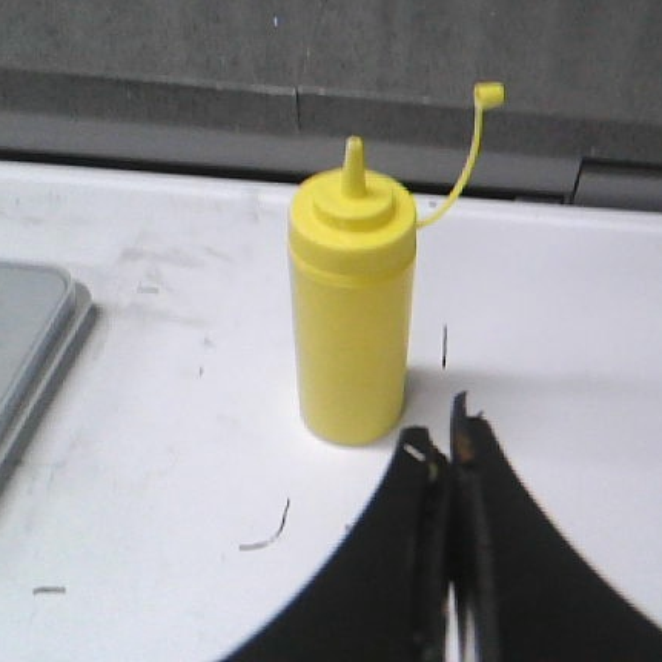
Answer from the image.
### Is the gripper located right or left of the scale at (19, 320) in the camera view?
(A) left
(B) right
B

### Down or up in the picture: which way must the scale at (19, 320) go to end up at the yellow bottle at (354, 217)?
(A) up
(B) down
A

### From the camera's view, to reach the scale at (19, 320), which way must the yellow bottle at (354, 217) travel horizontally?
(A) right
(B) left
B

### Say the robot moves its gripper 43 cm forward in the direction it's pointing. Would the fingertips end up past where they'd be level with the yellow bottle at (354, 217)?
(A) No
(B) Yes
B

